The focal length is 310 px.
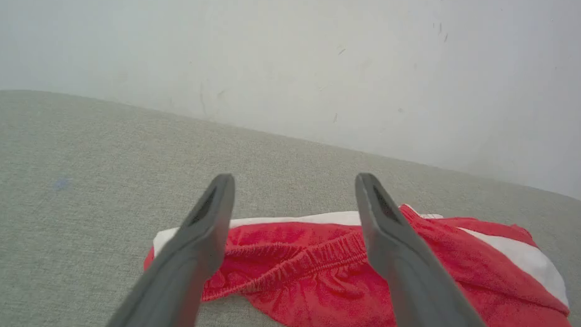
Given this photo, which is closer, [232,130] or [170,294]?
[170,294]

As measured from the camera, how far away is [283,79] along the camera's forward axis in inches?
22.90

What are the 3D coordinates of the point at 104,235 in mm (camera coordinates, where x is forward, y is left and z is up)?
(235, 141, -54)

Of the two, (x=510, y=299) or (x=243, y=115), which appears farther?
(x=243, y=115)

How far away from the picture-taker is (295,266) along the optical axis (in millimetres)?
208

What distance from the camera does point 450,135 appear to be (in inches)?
25.28

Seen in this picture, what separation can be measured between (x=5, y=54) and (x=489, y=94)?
0.93m

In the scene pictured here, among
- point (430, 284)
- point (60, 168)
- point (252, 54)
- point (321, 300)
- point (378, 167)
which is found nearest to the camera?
point (430, 284)

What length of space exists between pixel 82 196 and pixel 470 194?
0.47 meters

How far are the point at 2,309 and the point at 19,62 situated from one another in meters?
0.58

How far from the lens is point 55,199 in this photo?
25.6 cm

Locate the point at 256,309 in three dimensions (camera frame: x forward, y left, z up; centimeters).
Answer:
(21.1, 2.3, -10.0)

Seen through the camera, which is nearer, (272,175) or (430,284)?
(430,284)

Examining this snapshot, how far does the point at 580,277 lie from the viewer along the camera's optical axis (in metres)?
0.31

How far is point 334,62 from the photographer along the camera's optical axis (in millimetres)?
564

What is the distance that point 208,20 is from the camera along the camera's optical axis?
1.733ft

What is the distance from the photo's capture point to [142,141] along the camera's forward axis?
14.22 inches

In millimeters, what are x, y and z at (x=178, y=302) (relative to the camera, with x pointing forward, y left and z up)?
(65, 24, -29)

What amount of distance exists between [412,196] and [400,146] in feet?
0.98

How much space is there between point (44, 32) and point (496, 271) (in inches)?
28.88

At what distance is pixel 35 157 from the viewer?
29.9cm

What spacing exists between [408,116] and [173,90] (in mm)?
471

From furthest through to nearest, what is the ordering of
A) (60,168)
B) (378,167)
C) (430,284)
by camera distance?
1. (378,167)
2. (60,168)
3. (430,284)
